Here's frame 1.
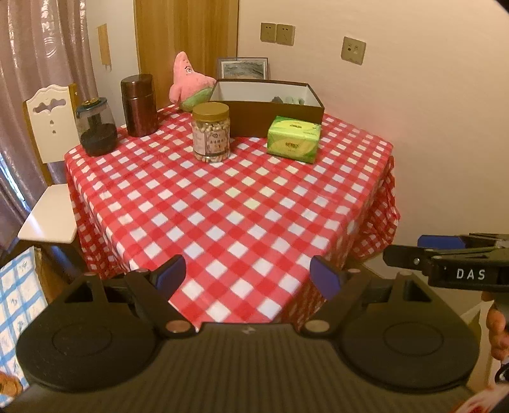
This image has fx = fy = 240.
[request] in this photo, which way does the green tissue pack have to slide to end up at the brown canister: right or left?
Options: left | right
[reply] left
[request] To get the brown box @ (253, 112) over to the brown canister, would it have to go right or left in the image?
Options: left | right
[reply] left
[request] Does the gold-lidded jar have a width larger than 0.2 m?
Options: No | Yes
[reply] No
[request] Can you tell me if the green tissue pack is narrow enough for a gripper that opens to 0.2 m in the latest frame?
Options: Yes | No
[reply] Yes
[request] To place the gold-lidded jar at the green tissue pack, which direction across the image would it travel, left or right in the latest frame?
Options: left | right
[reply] right
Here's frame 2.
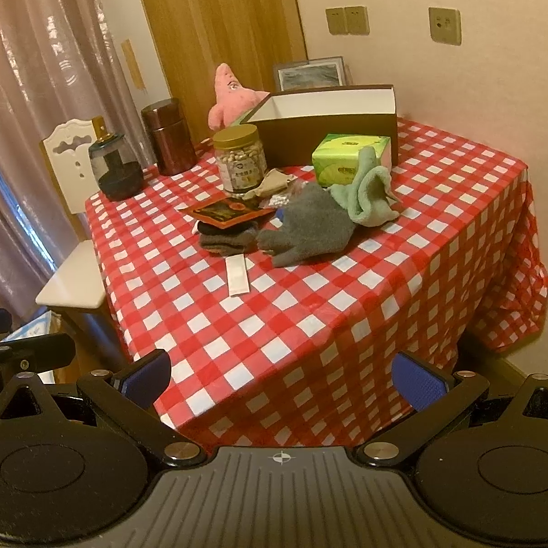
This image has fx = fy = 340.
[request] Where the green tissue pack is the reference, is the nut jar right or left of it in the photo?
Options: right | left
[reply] left
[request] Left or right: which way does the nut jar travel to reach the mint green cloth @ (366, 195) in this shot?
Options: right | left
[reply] right
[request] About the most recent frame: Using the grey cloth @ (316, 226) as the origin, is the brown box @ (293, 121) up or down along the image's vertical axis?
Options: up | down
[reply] up
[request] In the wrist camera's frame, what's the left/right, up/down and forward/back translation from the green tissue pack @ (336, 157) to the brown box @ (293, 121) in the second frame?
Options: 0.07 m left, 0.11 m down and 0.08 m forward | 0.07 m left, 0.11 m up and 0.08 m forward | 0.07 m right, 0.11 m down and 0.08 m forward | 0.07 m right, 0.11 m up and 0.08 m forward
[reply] 0.07 m left, 0.11 m up and 0.08 m forward
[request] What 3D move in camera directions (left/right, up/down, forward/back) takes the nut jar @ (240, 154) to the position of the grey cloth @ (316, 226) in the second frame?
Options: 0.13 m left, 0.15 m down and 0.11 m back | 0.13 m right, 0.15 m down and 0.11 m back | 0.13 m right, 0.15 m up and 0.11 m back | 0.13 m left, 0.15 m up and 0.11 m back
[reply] 0.13 m right, 0.15 m down and 0.11 m back
